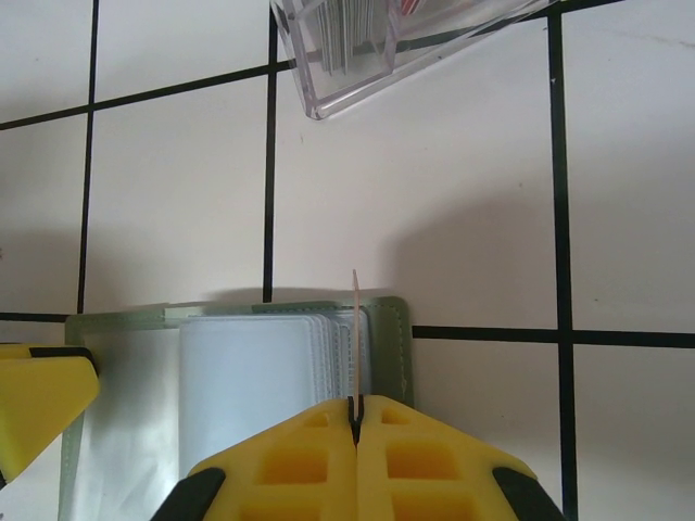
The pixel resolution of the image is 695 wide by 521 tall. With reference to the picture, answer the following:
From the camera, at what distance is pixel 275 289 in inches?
6.27

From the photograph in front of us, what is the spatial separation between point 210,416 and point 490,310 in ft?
0.354

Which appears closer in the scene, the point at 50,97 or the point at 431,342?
the point at 431,342

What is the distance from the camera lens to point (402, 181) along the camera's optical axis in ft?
0.474

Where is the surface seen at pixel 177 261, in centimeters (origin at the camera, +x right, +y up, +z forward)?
(-7.0, 0.2, 17.7)

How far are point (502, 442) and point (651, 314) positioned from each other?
55 millimetres

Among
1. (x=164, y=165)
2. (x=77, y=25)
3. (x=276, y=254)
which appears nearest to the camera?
(x=276, y=254)

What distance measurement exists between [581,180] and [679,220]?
0.027 meters

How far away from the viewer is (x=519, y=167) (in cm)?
13.1

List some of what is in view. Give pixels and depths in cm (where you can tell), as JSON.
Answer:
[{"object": "soft sage-green folding card holder", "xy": [251, 370], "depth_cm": 14.9}, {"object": "thin gold credit card", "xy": [355, 319]}]

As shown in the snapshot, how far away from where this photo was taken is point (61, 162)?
207 millimetres

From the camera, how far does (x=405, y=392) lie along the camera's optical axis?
0.137 m

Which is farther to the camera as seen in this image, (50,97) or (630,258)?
(50,97)

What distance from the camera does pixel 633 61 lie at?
0.401ft

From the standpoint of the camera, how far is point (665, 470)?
11.3cm

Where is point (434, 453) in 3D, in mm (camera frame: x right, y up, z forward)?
(15, -31, 71)

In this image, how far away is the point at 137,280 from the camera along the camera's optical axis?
18.4 centimetres
